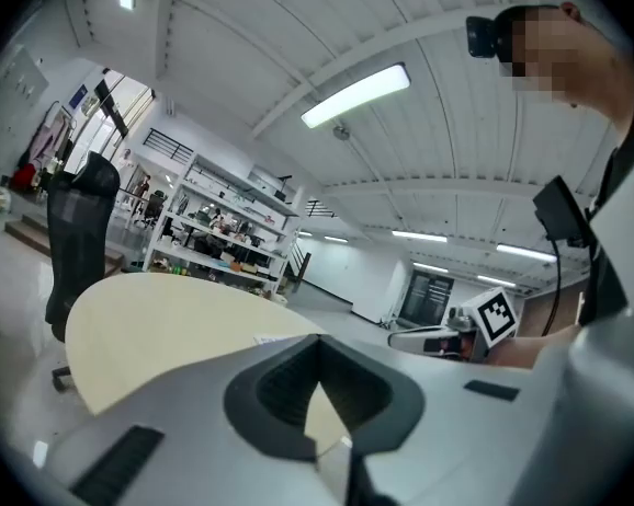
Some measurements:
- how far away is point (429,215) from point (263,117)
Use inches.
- 138.0in
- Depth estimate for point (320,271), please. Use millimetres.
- 6504mm
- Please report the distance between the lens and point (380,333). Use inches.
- 171.2in
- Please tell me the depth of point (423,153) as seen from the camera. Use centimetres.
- 172.0cm
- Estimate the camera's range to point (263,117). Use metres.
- 2.068m
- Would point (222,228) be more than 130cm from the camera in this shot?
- yes
